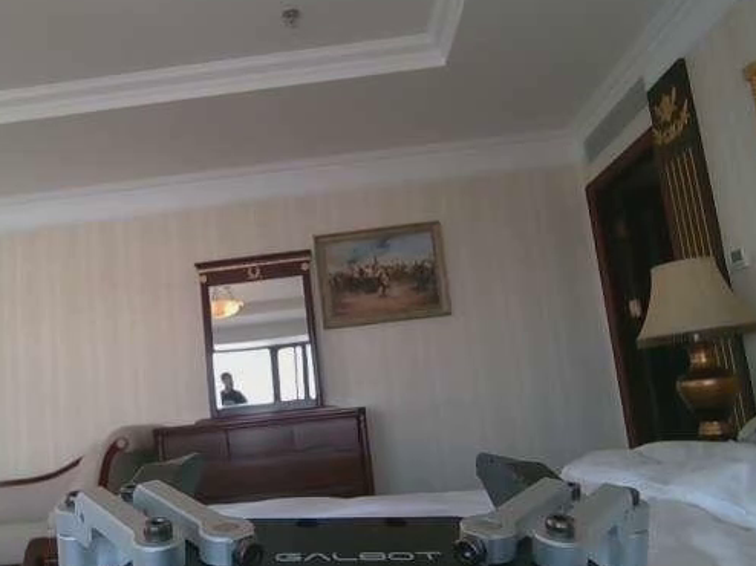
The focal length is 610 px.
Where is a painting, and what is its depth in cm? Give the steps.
Location: (381, 274)
Edge pixels: (320, 283), (445, 267)
Size in the image = √((445 − 320)² + (283 − 267)²) = 126 px
Real size ≈ 80.1 cm
Distance from the camera = focal length × real size / size in the image = 610 × 80.1 / 126 = 387.8 cm
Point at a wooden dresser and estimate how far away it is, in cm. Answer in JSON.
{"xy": [309, 450], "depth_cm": 328.5}
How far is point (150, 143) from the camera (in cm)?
349.6
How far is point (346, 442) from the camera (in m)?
3.283
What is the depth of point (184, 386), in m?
3.857
